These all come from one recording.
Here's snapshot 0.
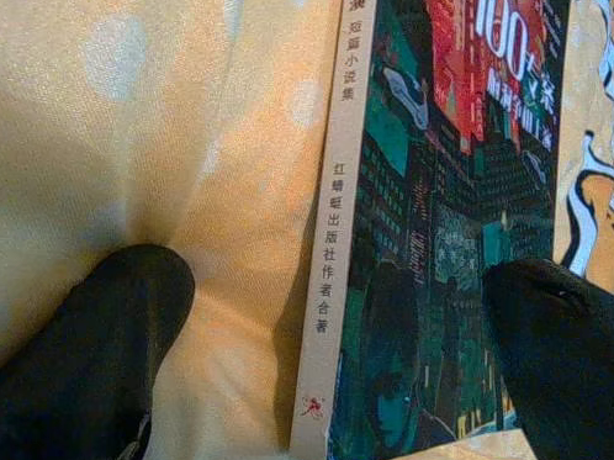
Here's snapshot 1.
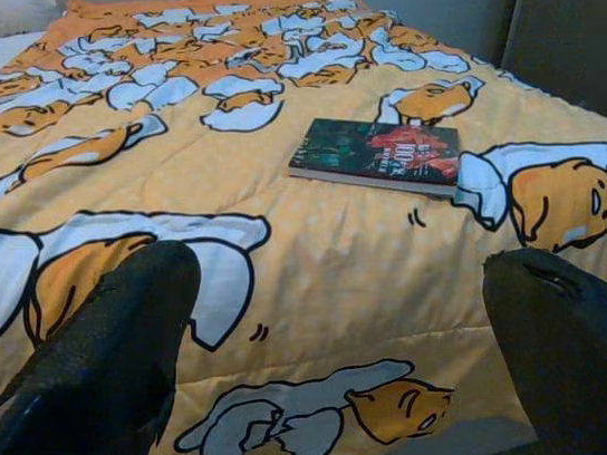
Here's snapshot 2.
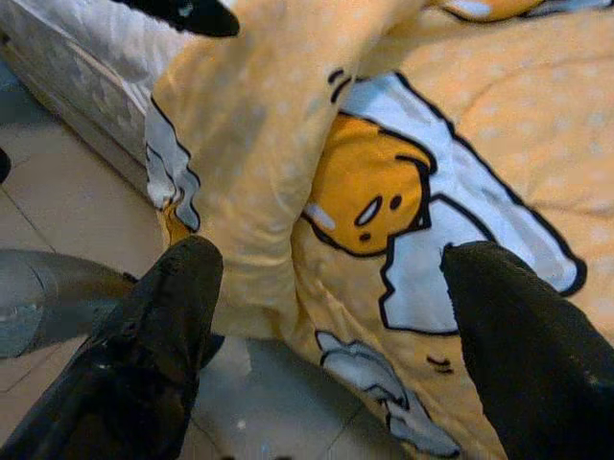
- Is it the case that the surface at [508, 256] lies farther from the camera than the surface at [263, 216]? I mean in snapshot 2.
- Nope
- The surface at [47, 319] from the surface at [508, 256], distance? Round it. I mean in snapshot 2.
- Taking depth into account, the surface at [47, 319] and the surface at [508, 256] are 0.40 metres apart.
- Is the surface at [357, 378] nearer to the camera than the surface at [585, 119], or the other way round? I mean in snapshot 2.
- Of the surface at [585, 119] and the surface at [357, 378], the camera is closer to the surface at [585, 119].
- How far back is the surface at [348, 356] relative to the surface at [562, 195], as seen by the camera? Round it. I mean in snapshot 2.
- Along the optical axis, the surface at [348, 356] is offset behind the surface at [562, 195] by 0.15 metres.
